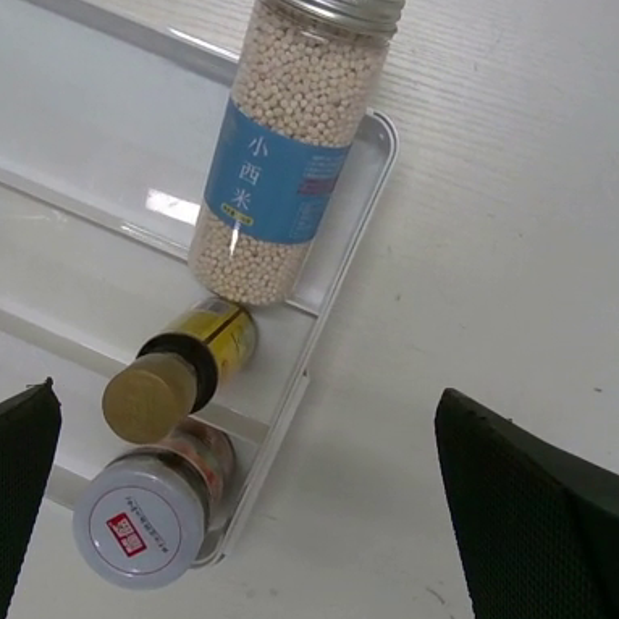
the silver cap located at (353, 0) lateral displacement: 0.04 metres right.
TCP to the silver cap located at (353, 0) along tool axis: 0.16 metres.
sideways alignment to the tray located at (65, 117): 0.11 metres left.
TCP to the silver-lidded jar located at (324, 21) along tool axis: 0.16 metres.
